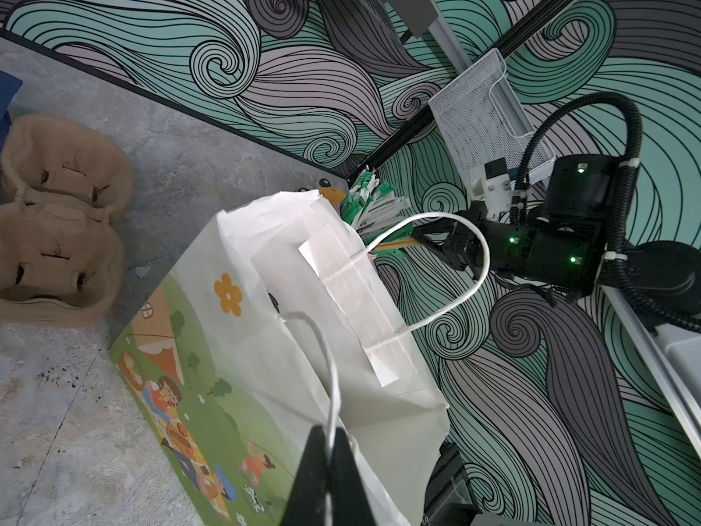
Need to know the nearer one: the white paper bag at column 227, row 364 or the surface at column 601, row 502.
From the camera's viewpoint, the closer of the white paper bag at column 227, row 364 and the surface at column 601, row 502 is the white paper bag at column 227, row 364.

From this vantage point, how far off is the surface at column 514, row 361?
The surface at column 514, row 361 is at a depth of 66.8 cm.

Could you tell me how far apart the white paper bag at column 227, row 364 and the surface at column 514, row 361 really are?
Measured in 3D, the distance from the white paper bag at column 227, row 364 to the surface at column 514, row 361 is 65.8 cm.

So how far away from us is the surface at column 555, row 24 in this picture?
The z-distance from the camera to the surface at column 555, row 24 is 66.2 cm.

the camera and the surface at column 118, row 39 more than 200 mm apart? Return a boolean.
True

